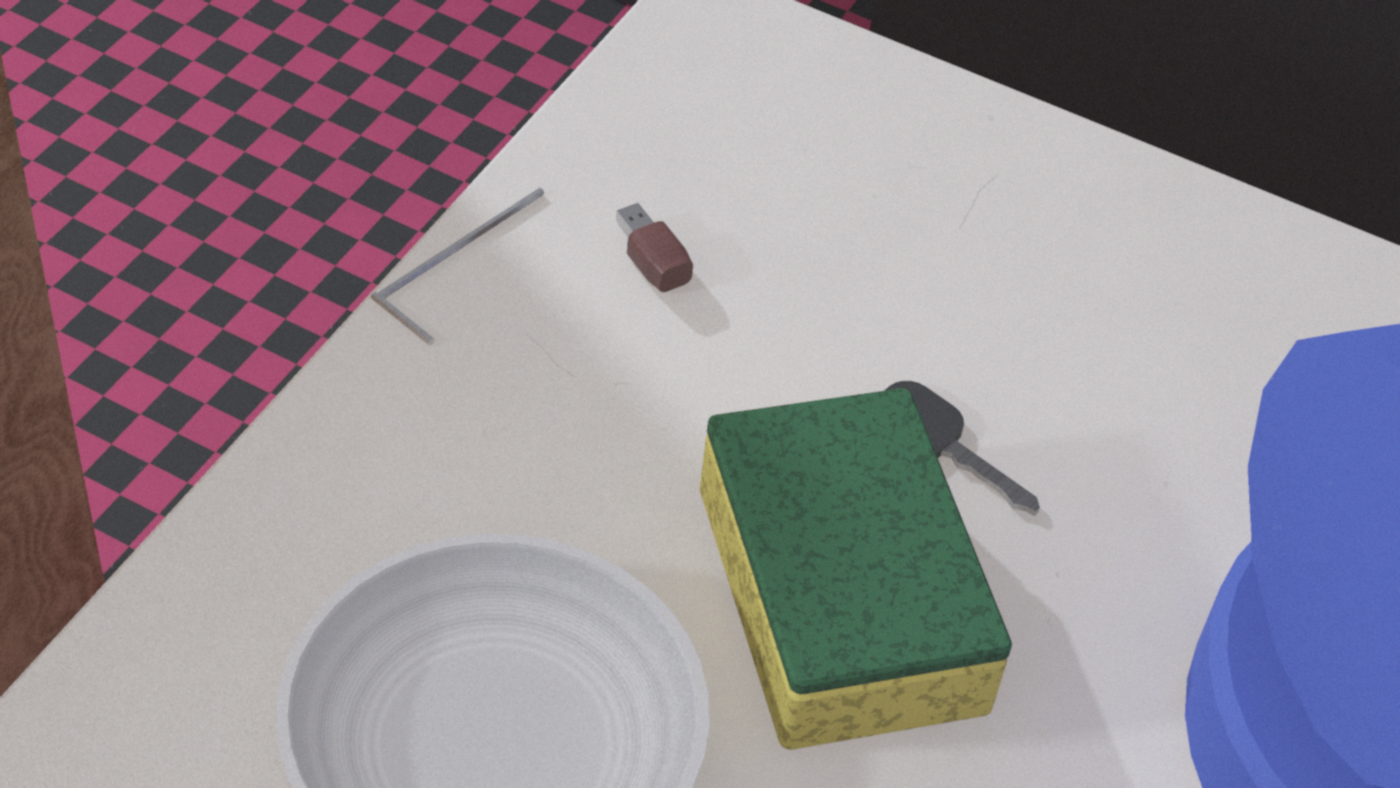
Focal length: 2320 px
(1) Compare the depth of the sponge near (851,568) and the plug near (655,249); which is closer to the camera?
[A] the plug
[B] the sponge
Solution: B
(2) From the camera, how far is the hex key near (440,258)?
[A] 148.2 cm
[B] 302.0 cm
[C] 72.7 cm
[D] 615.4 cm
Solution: C
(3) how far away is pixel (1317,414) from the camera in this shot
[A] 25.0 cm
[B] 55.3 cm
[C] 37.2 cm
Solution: B
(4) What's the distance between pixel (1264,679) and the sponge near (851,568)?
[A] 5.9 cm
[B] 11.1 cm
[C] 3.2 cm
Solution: B
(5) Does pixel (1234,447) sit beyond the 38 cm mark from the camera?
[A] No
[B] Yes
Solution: B
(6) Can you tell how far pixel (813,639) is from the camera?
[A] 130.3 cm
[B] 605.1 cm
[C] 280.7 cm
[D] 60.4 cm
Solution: D
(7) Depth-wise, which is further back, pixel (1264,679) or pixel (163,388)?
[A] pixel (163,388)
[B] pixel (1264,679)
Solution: A
